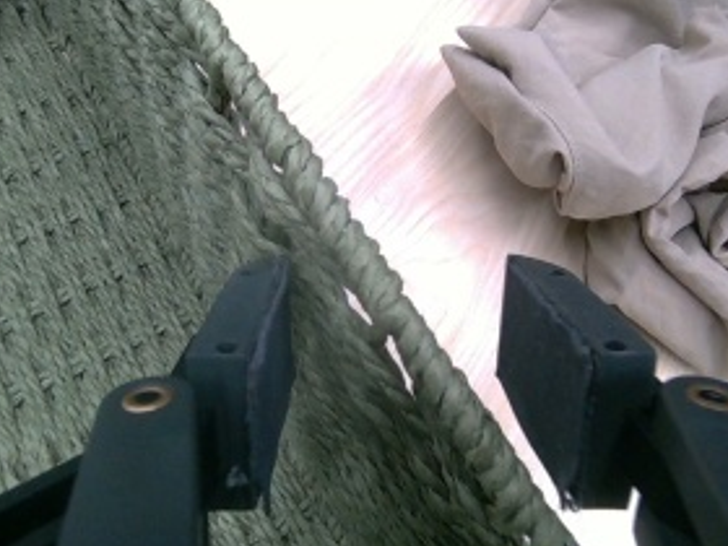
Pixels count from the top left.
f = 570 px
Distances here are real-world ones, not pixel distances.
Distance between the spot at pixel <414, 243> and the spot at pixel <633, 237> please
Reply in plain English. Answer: It comes to 0.083 m.
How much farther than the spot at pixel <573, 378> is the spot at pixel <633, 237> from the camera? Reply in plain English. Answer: Roughly 0.142 m.
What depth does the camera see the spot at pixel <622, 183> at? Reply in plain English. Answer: It's about 0.188 m away.
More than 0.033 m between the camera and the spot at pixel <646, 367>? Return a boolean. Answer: true
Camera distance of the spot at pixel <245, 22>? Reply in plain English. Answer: It's about 0.258 m away.
